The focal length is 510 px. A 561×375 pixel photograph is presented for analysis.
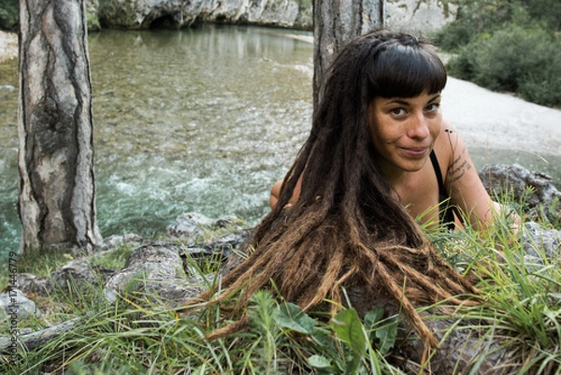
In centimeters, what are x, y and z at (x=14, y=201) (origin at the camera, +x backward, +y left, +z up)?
(-588, 306, -16)

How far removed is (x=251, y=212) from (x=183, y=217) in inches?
47.0

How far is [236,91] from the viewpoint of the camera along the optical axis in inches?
466

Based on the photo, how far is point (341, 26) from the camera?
3.31 meters

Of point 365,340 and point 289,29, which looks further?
point 289,29

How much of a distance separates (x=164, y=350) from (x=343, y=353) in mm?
478

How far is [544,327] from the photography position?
119 centimetres

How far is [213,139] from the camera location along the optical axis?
8.46 meters

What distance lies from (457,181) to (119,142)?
6.31 m

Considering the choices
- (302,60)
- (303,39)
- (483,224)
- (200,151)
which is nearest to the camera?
(483,224)

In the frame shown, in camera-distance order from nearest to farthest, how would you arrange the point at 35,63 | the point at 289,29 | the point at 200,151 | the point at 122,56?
the point at 35,63 < the point at 200,151 < the point at 122,56 < the point at 289,29

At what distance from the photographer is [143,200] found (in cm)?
624

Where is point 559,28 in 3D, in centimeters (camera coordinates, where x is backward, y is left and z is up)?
(-2259, -1235, 703)

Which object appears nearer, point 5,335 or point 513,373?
point 513,373

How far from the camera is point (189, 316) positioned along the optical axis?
1503 millimetres

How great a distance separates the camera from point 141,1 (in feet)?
76.1

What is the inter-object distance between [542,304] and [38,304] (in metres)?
2.61

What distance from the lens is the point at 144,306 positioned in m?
1.67

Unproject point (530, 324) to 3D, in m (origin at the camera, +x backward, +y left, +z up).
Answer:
(-1.21, -0.59, -0.32)

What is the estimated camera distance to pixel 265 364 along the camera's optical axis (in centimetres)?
123

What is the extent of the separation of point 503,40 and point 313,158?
46.1 ft

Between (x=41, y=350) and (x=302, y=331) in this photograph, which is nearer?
(x=302, y=331)

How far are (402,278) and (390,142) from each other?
729 mm
